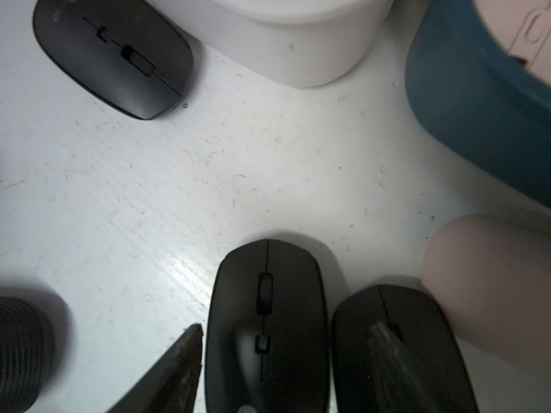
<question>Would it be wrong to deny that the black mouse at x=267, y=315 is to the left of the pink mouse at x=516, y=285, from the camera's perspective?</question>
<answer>yes</answer>
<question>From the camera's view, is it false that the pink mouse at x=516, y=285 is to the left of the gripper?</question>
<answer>yes</answer>
